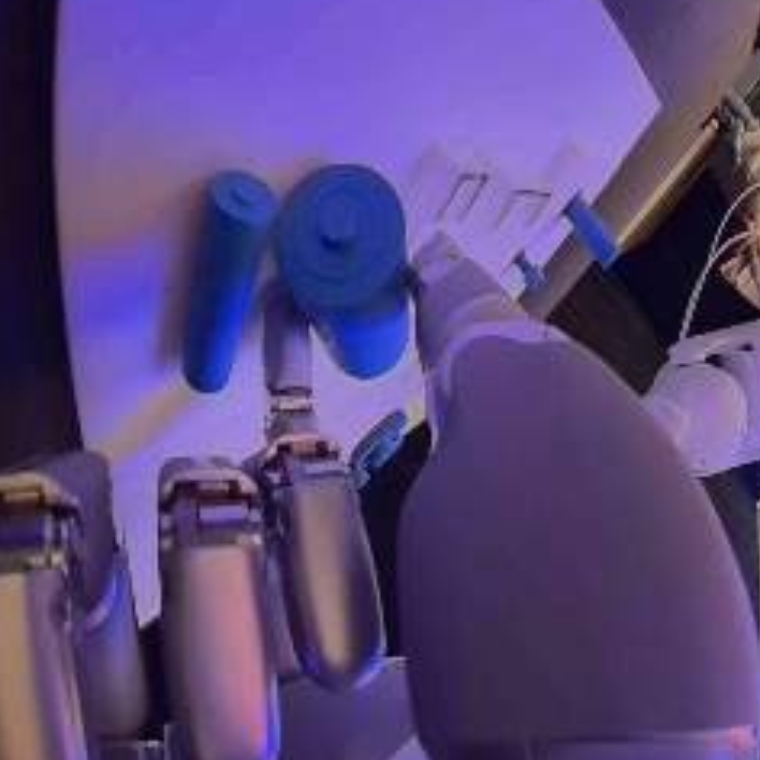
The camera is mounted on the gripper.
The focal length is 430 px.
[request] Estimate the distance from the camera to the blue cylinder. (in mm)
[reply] 108 mm
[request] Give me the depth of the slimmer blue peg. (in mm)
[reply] 87 mm
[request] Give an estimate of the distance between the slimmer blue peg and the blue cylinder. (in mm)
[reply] 33 mm
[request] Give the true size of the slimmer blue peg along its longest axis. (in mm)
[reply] 49 mm
